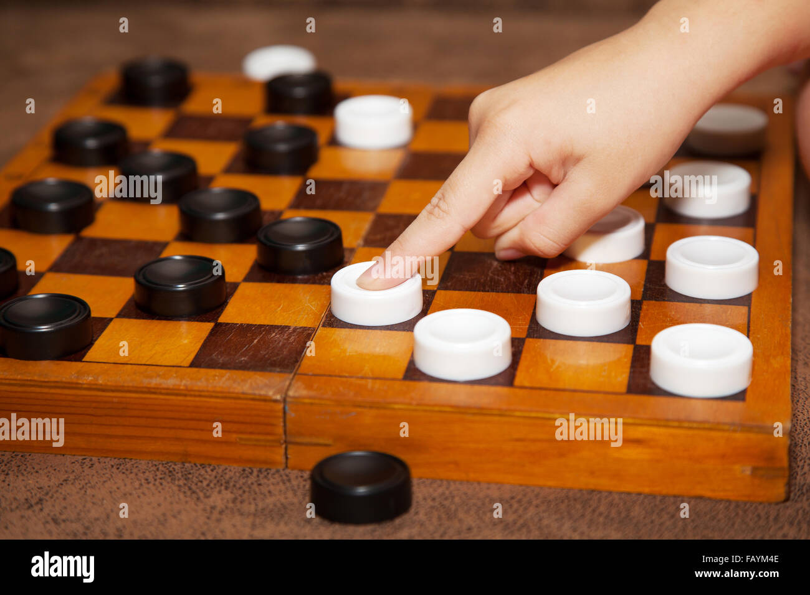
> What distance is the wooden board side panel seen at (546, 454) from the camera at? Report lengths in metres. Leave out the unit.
0.420
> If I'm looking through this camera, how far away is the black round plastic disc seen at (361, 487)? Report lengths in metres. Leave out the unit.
0.403
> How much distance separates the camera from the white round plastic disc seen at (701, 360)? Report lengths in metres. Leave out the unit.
0.418
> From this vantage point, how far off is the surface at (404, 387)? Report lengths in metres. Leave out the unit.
0.429
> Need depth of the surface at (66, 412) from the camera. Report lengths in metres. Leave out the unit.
0.442
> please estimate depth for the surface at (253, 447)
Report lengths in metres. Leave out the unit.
0.435
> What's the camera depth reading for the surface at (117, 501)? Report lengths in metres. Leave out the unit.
0.421
